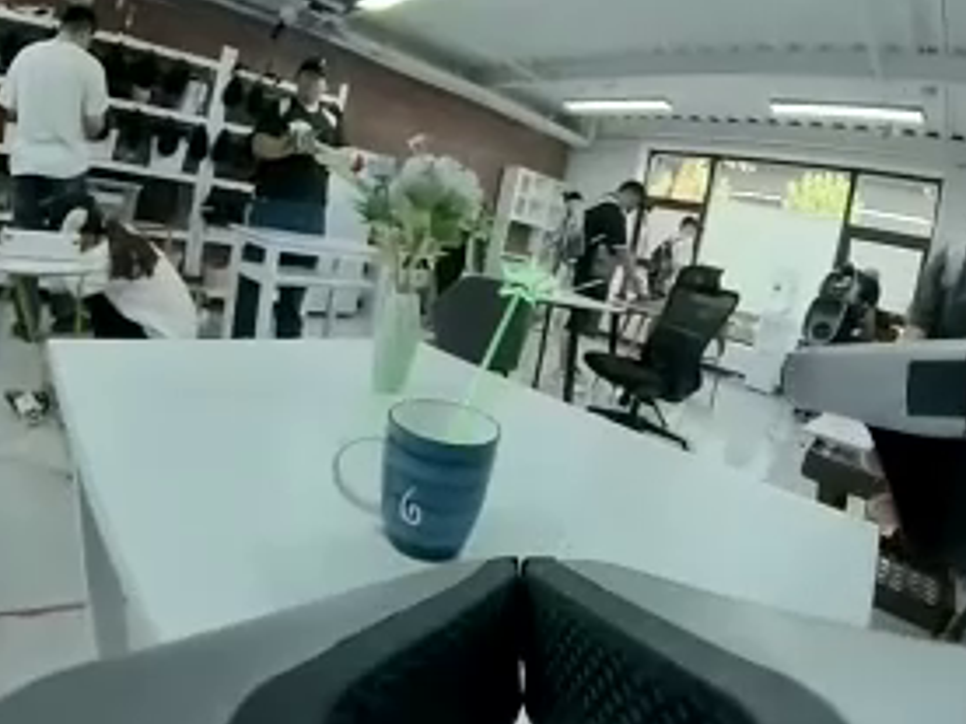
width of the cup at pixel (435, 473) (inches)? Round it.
5 inches

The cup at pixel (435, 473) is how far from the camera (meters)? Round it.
0.37 meters

